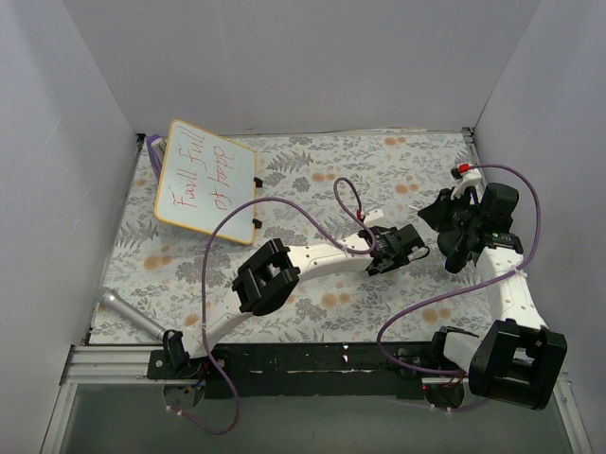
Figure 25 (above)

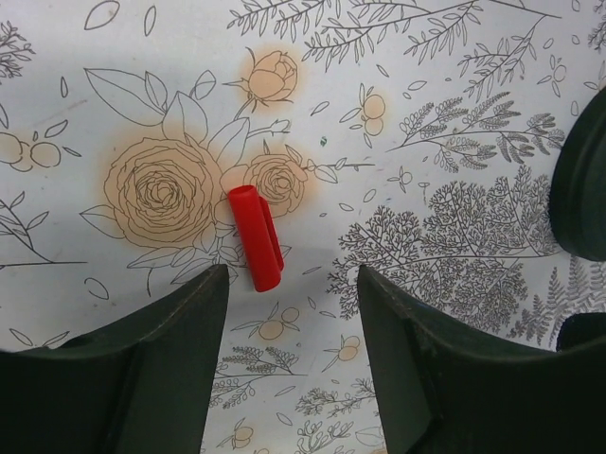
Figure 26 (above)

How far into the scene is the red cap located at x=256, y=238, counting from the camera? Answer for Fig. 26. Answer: 14.1 cm
